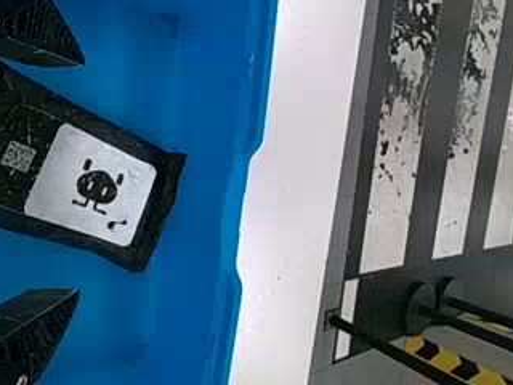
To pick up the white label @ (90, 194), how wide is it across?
The span of the white label @ (90, 194) from edge to edge is 2.6 inches.

